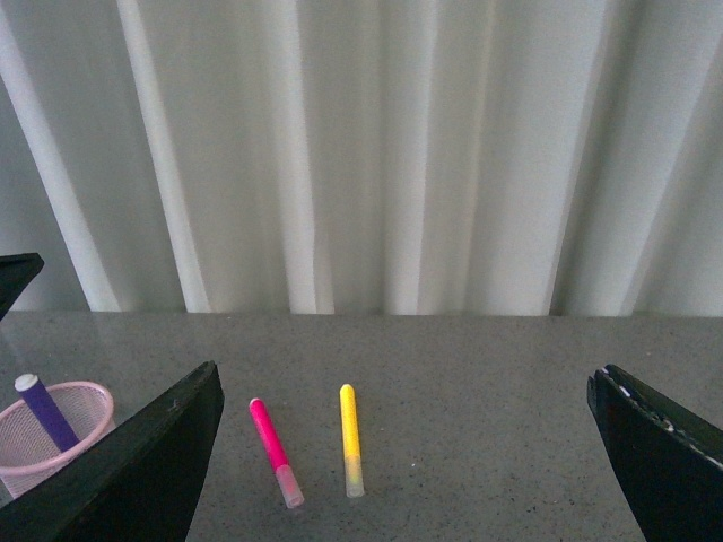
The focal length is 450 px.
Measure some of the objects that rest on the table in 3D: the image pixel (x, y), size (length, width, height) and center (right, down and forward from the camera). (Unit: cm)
pink marker: [293, 496], [12.2, 1.6, 1.6], [-8.4, 17.2, 42.8] cm
yellow marker: [354, 482], [11.6, 1.6, 1.9], [-1.1, 16.3, 43.9] cm

